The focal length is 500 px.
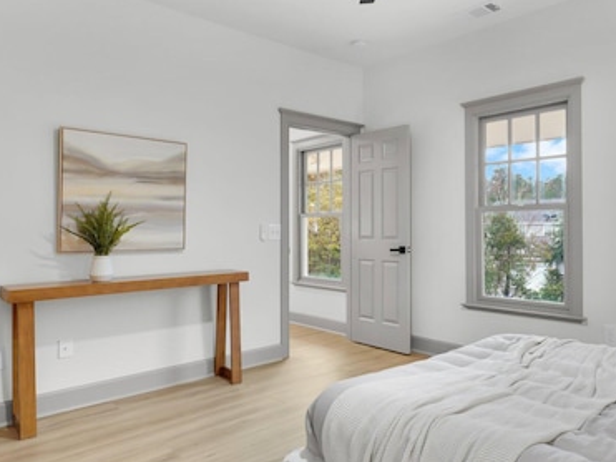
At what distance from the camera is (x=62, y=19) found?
3.75 metres

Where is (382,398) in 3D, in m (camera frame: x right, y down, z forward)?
(0.25, 0.55, 1.62)

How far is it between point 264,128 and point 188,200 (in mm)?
991

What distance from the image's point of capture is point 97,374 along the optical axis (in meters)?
3.85

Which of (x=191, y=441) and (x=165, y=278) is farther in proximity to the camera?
(x=165, y=278)

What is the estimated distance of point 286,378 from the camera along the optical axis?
13.7 feet

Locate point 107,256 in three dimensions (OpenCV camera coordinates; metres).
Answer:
(-1.33, 0.17, 3.65)

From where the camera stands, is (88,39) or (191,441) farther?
(88,39)

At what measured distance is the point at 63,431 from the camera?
10.9 ft

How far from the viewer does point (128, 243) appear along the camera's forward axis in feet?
13.1

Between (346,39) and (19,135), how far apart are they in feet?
8.89

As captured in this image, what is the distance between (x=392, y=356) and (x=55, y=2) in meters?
3.88

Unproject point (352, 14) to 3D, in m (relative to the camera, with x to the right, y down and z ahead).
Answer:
(0.39, -1.79, 4.08)

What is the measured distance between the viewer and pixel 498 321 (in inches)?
160

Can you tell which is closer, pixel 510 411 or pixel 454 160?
pixel 510 411

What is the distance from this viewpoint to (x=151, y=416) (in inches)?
137

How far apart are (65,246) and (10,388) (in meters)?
0.94

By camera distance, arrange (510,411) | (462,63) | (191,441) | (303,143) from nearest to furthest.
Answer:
(510,411) → (191,441) → (462,63) → (303,143)

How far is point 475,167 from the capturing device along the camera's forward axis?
4.31 m

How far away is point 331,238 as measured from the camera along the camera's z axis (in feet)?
21.3

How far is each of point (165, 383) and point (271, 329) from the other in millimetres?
1008

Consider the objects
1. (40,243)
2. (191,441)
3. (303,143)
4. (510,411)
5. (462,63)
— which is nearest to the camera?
(510,411)

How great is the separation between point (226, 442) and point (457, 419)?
6.22 ft
